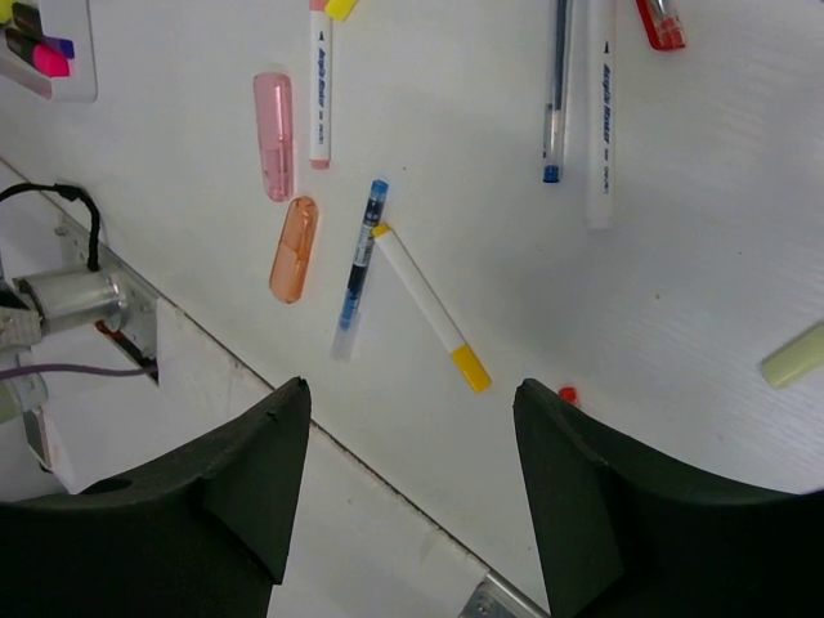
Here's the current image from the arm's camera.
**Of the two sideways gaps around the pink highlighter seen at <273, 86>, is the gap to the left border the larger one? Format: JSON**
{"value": "no"}

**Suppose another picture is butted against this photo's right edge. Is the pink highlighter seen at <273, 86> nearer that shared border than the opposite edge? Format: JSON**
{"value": "no"}

